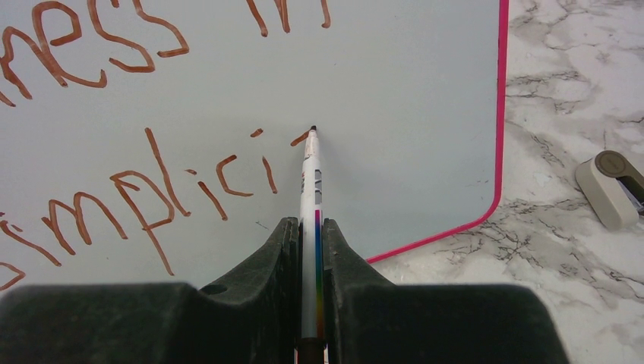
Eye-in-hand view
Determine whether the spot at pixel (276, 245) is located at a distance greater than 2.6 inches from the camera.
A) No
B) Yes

B

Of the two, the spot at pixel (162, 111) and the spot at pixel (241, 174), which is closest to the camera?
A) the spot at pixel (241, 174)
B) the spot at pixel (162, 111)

B

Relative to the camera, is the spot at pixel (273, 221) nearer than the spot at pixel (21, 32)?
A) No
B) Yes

A

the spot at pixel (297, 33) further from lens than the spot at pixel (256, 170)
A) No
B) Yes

A

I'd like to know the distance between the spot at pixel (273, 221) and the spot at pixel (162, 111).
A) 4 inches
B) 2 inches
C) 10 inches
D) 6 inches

A

